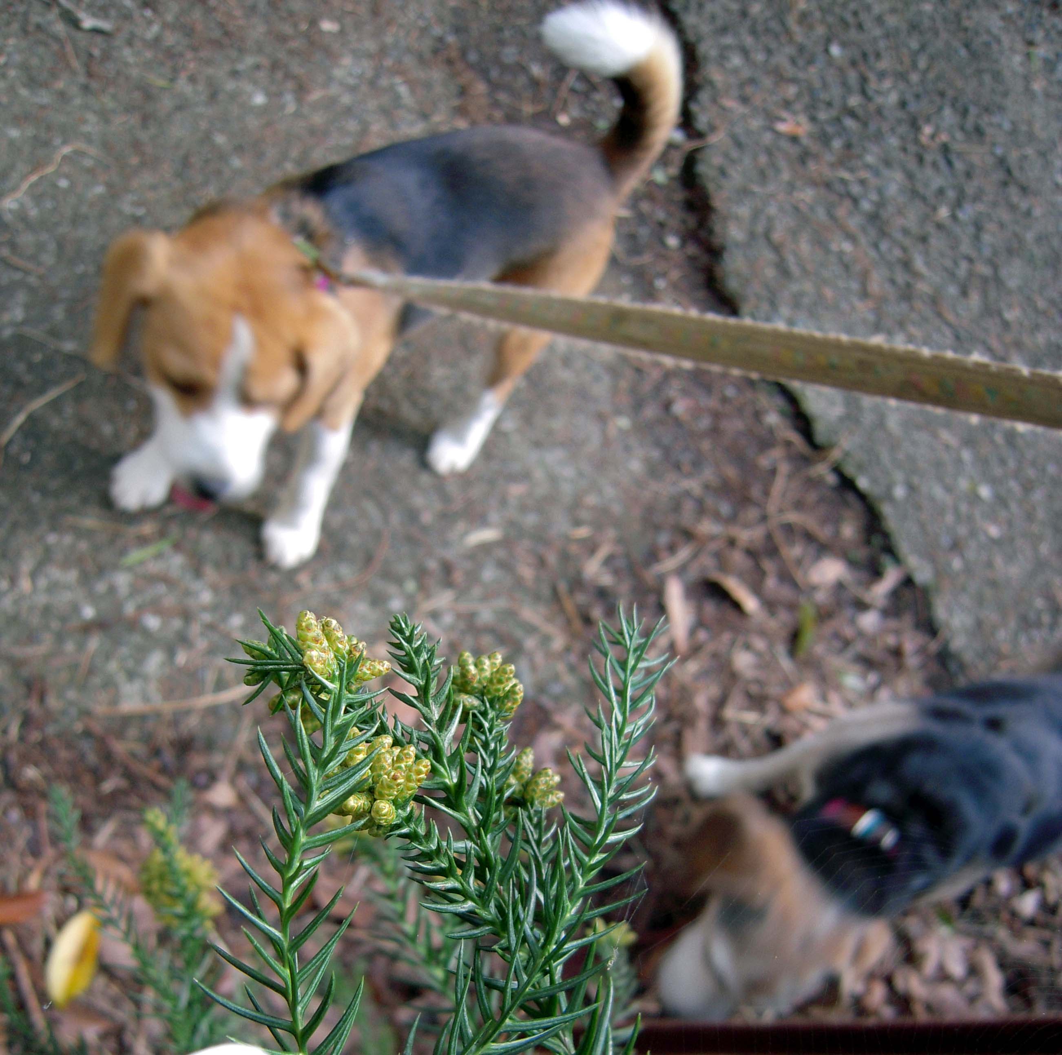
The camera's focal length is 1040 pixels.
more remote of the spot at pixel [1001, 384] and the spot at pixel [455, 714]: the spot at pixel [1001, 384]
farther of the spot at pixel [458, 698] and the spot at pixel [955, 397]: the spot at pixel [955, 397]
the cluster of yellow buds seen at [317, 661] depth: 21.1 centimeters
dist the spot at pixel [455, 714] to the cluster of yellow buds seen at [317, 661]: 3.6 centimeters
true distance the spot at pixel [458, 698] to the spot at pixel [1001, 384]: 18.3 centimeters
